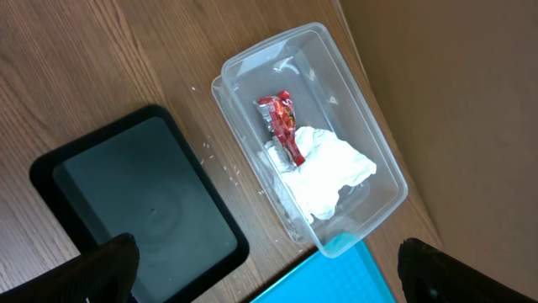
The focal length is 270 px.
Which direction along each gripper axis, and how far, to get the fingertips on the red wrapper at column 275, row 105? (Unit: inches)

right: 0.3, down: 2.5, forward: 15.2

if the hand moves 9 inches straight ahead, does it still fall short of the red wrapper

Yes.

